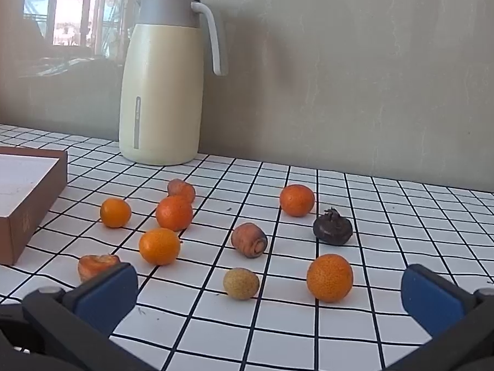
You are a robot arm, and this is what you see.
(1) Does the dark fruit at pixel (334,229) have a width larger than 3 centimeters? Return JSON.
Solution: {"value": true}
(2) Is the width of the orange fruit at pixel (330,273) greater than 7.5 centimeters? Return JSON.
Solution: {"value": false}
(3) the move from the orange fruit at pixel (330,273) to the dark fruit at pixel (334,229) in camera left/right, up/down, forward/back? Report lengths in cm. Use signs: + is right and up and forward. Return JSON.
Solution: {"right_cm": 2.0, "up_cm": 2.0, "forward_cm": 11.3}
